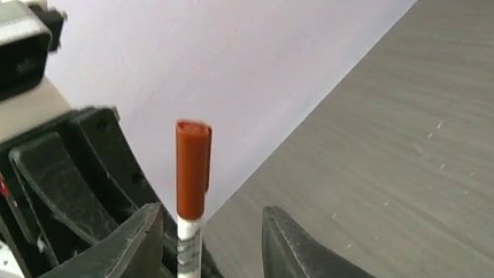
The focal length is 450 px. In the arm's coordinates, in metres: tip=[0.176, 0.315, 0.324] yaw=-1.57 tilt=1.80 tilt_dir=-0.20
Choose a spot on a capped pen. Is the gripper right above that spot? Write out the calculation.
Capped pen: at (191, 172)
Going straight down, the gripper lands: below the image
Offset right in the image: about -0.002 m
Offset up in the image: about 0.018 m
Image right, in the arm's axes = (cos(yaw), sin(yaw)) = (cos(-1.57), sin(-1.57)) = (0.001, -1.000)
Image up, in the arm's axes = (-sin(yaw), cos(yaw)) = (1.000, 0.001)
Move = offset right * image right + offset up * image up = -0.002 * (0.001, -1.000) + 0.018 * (1.000, 0.001) = (0.018, 0.002) m
Target = tip + move = (0.176, 0.315) + (0.018, 0.002) = (0.194, 0.317) m
Distance to move = sqrt(0.018^2 + 0.002^2) = 0.018 m
Lined up (within 0.02 m)? 0.018 < 0.02, so yes
